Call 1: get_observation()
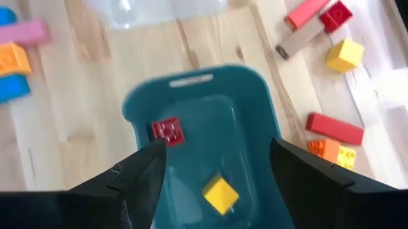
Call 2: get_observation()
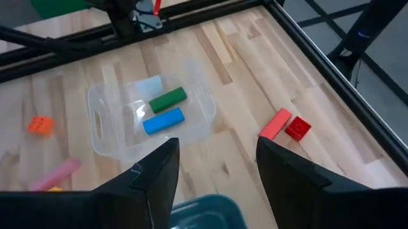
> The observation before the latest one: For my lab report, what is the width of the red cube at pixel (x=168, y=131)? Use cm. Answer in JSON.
{"value_cm": 3.5}
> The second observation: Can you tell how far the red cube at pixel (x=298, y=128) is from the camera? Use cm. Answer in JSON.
{"value_cm": 37.0}
